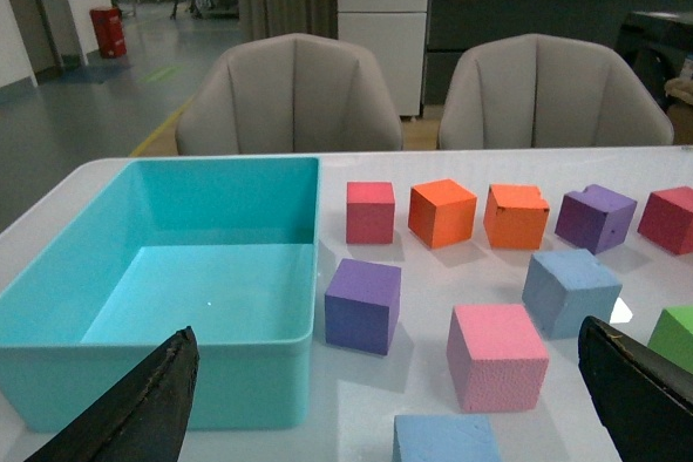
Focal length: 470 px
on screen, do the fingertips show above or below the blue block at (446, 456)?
above

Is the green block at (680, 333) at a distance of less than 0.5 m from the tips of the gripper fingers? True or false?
true

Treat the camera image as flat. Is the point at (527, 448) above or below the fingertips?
below

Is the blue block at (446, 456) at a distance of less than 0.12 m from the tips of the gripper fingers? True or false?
false

